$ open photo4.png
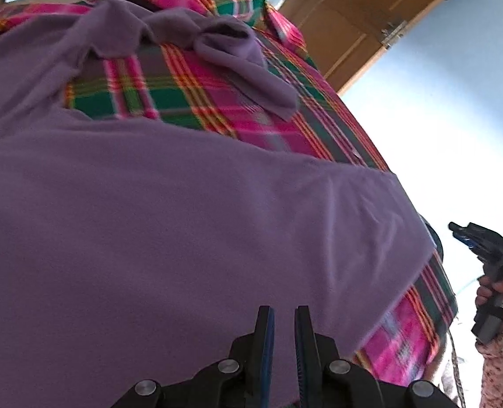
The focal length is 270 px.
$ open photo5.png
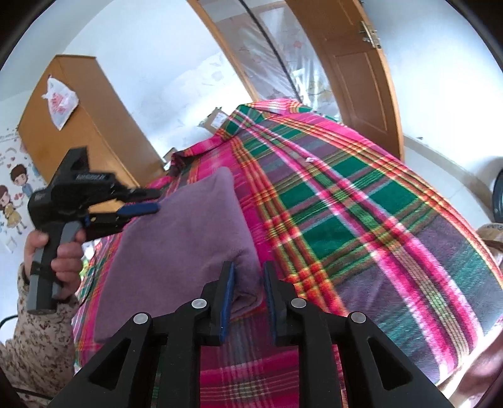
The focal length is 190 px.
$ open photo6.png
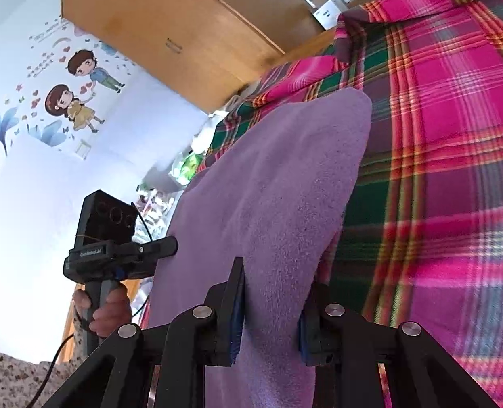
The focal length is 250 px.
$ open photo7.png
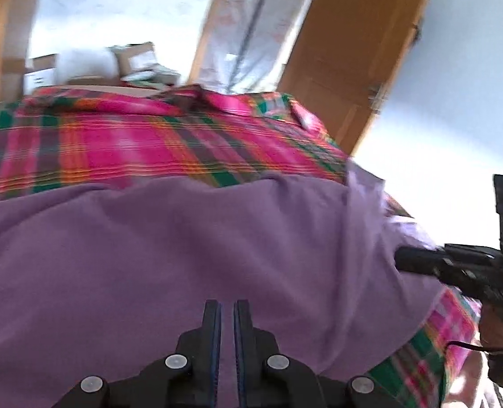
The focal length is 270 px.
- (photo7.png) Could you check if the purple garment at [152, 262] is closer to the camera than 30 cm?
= Yes
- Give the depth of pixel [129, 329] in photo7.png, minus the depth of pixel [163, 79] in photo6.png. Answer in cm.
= -127.0
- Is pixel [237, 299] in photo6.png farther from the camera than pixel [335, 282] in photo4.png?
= No
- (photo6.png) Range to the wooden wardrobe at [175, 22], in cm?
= 92.7
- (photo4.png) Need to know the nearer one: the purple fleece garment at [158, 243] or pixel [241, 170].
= purple fleece garment at [158, 243]
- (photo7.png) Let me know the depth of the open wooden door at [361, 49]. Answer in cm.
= 135.1
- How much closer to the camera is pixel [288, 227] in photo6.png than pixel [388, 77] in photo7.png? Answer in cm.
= 110.8
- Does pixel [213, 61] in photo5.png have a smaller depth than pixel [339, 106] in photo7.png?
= Yes
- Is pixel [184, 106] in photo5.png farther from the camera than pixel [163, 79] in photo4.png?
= Yes
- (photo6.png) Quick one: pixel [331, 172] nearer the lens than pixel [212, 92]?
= Yes
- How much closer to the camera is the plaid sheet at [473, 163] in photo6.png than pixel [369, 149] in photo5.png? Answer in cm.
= 9.8
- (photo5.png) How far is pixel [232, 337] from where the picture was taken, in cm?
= 12.7
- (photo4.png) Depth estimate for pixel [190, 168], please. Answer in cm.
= 20.8
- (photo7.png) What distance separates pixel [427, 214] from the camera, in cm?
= 136.5
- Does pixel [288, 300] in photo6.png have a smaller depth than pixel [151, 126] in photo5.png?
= Yes
